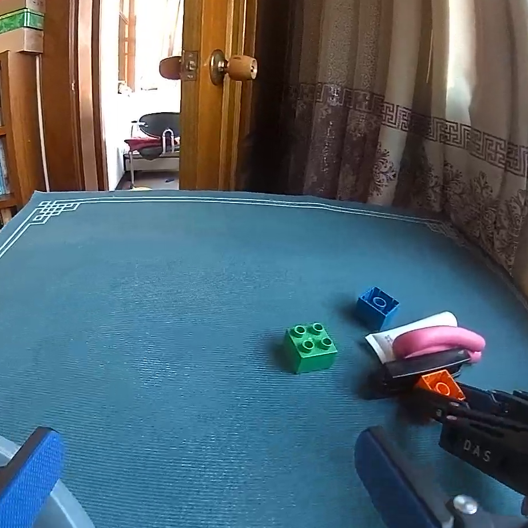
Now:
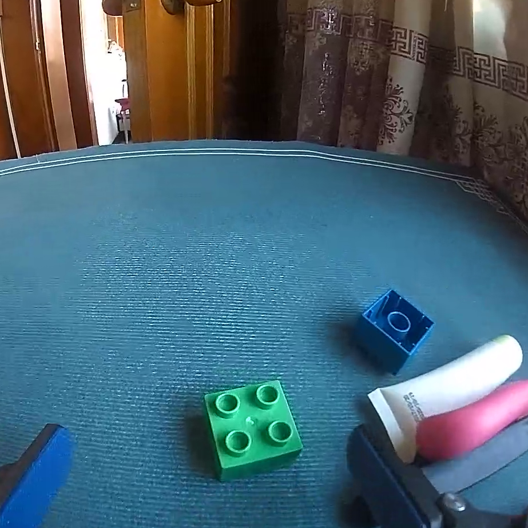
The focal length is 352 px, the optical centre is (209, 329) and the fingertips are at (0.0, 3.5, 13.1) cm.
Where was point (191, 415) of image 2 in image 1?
[271, 346]
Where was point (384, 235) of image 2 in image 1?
[370, 261]
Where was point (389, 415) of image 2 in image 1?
[376, 345]
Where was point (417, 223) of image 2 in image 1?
[393, 254]
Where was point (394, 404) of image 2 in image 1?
[379, 340]
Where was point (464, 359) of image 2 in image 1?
[418, 321]
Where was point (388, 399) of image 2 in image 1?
[376, 338]
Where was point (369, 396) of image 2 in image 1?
[365, 338]
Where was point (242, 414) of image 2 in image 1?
[307, 335]
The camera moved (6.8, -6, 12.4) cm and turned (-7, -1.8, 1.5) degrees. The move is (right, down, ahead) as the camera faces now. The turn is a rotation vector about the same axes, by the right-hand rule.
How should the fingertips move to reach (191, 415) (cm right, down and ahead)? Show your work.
In image 1: (271, 346)
Lens distortion: small
Corrected for the turn = (271, 346) rotated by (7, 1.8, -1.5) degrees = (282, 301)
Parallax in y = 301 − 415 = -114 px
Pixels from centre = 301 − 329 = -28 px
Depth = (focal length × move down − pixels from centre × move ahead) ÷ parallax = (352 × (-6) − (-28) × 12.4) ÷ (-114) = (-2112 − (-347.2)) ÷ (-114) = -1764.8 ÷ (-114) = 15.5 cm
Right of the camera = (x − centre x) × depth ÷ focal length = (191 − 209) × 15.5 ÷ 352 = -0.8 cm
Down from the camera = (y − centre y) × depth ÷ focal length = (415 − 329) × 15.5 ÷ 352 = 3.8 cm
Offset = (right, down, depth) − fingertips = (-0.8, 3.8, 15.5) − (0.0, 3.5, 13.1) = (-0.8, 0.3, 2.4) cm
Between the fingers? no
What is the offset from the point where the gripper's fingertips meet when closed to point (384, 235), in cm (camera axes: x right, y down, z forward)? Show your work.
In image 1: (370, 261)
Lens distortion: large, but it mostly cancels out here
Corrected for the turn = (370, 261) rotated by (7, 1.8, -1.5) degrees = (387, 209)
Parallax in y = 209 − 235 = -26 px
Pixels from centre = 209 − 329 = -120 px
Depth = (focal length × move down − pixels from centre × move ahead) ÷ parallax = (352 × (-6) − (-120) × 12.4) ÷ (-26) = (-2112 − (-1488)) ÷ (-26) = -624 ÷ (-26) = 24.0 cm
Right of the camera ≈ 13.5 cm
Down from the camera ≈ -7.2 cm
Offset = (right, down, depth) − fingertips = (13.5, -7.2, 24.0) − (0.0, 3.5, 13.1) = (13.5, -10.7, 10.9) cm
Between the fingers? no
